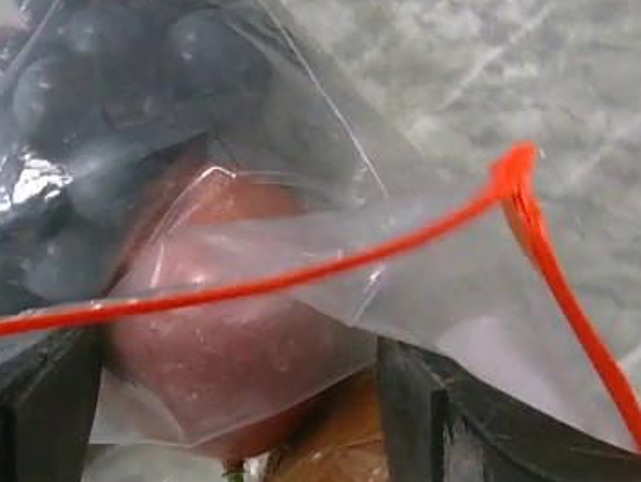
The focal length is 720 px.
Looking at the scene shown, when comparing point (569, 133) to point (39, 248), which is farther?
point (569, 133)

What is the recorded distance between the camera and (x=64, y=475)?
120 mm

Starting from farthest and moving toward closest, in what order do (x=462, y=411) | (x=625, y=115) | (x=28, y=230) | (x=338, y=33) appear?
1. (x=338, y=33)
2. (x=625, y=115)
3. (x=28, y=230)
4. (x=462, y=411)

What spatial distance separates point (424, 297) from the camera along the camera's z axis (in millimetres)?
152

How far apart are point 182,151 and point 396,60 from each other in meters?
0.070

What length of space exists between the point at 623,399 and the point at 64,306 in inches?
4.81

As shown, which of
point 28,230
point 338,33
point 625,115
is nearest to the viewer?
point 28,230

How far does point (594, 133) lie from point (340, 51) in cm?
6.6

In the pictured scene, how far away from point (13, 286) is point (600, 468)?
4.29 inches

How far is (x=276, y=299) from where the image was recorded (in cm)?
13.3

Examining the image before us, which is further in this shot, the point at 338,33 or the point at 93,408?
the point at 338,33

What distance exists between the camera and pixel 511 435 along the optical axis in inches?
3.45

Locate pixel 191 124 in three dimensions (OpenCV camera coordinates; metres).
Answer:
(-0.026, -0.023, 0.143)

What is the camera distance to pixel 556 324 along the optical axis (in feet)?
0.547

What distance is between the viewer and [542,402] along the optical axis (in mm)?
158

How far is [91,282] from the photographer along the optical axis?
0.136 m

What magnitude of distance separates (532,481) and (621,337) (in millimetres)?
107

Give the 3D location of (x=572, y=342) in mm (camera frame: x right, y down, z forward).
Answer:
(57, 23, 166)

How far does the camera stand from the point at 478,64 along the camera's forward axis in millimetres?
178

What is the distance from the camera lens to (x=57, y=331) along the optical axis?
13.2 cm

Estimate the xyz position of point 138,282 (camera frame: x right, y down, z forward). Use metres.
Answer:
(-0.035, 0.008, 0.135)

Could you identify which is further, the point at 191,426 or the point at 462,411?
the point at 191,426

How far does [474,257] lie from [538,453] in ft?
0.279
